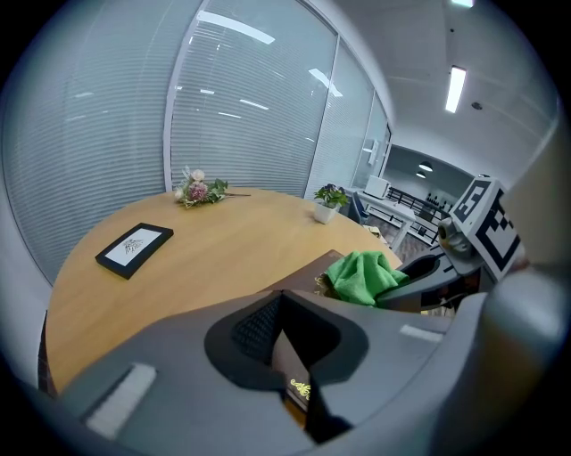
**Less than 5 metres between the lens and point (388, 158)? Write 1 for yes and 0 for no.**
1

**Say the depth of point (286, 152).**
Around 0.940 metres.

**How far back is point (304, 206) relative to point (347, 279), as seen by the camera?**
0.503 metres, approximately.

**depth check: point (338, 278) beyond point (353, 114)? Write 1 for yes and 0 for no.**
0

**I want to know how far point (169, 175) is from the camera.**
0.522 metres or so.

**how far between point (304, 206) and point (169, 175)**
Somewhere around 0.689 metres.

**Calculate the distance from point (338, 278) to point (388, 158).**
Close to 4.700 metres.

